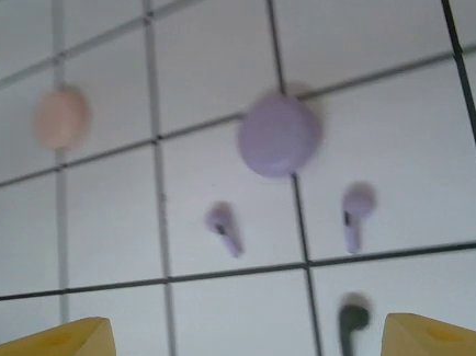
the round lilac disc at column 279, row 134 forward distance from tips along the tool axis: 0.166 meters
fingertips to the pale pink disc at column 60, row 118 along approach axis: 0.260 meters
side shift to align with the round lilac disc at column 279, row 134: right: 0.021 meters
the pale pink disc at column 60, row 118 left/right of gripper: left
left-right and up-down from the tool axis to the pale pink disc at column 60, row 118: left: 0.144 meters / down: 0.038 meters
